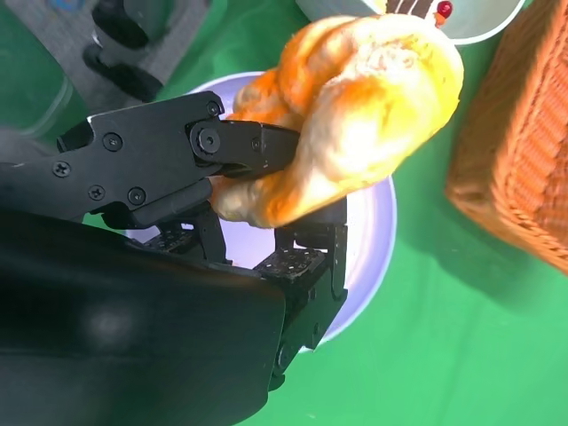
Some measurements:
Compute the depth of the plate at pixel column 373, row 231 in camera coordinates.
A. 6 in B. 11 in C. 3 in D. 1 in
B.
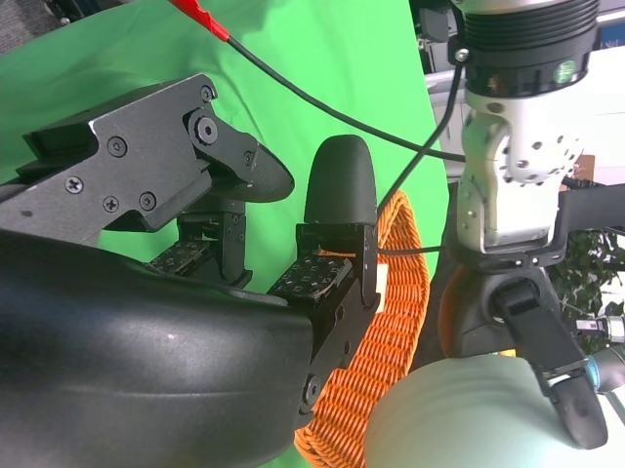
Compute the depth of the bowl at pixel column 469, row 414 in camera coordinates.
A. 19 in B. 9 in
B.
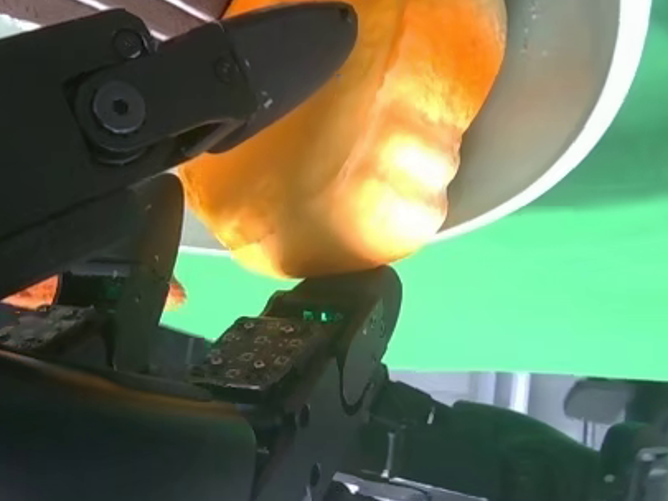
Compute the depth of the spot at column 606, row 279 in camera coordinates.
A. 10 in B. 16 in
B.
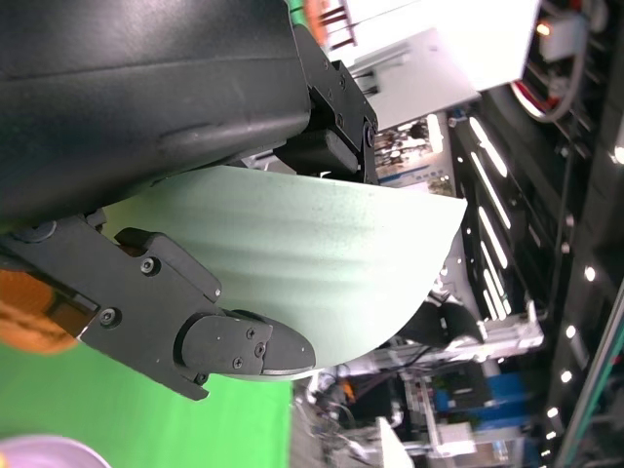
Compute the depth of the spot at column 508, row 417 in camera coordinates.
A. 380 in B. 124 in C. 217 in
C.
